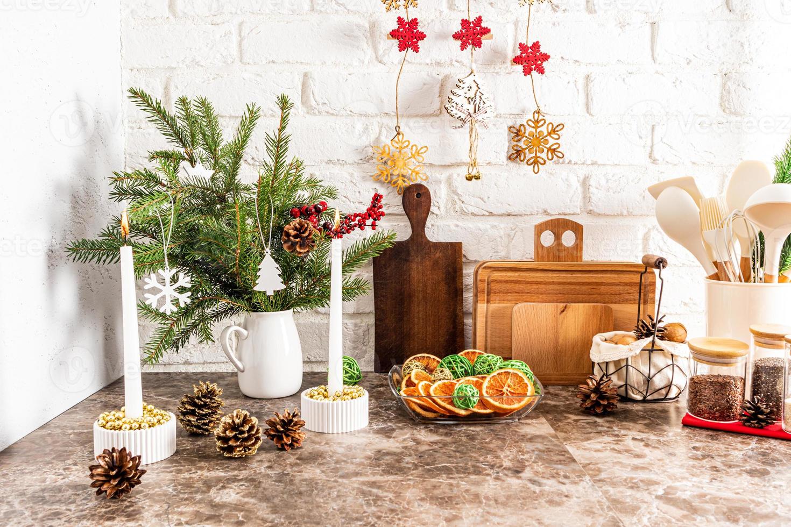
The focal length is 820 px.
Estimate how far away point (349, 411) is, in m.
1.000
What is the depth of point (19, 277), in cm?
97.7
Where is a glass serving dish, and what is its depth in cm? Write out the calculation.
Location: (473, 417)
Endpoints: (395, 398), (531, 411)
Apparent span = √((531 − 395)² + (411 − 398)²) = 137 px
Physical span ≈ 17.2 cm
Depth = focal length × physical span ÷ apparent span = 820 × 17.2 ÷ 137 = 102.9 cm
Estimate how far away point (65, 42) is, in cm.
108.3
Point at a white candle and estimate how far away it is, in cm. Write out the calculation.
Location: (131, 329)
Endpoints: (124, 211), (134, 417)
Apparent span = √((134 − 124)² + (417 − 211)²) = 206 px
Physical span ≈ 23.0 cm
Depth = focal length × physical span ÷ apparent span = 820 × 23.0 ÷ 206 = 91.6 cm
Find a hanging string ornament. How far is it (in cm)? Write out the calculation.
Location: (470, 90)
Endpoints: (468, 0), (470, 180)
Apparent span = √((470 − 468)² + (180 − 0)²) = 180 px
Physical span ≈ 26.5 cm
Depth = focal length × physical span ÷ apparent span = 820 × 26.5 ÷ 180 = 120.7 cm
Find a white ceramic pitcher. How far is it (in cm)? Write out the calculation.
Location: (266, 355)
Endpoints: (255, 313), (276, 398)
Apparent span = √((276 − 255)² + (398 − 313)²) = 88 px
Physical span ≈ 11.9 cm
Depth = focal length × physical span ÷ apparent span = 820 × 11.9 ÷ 88 = 110.9 cm
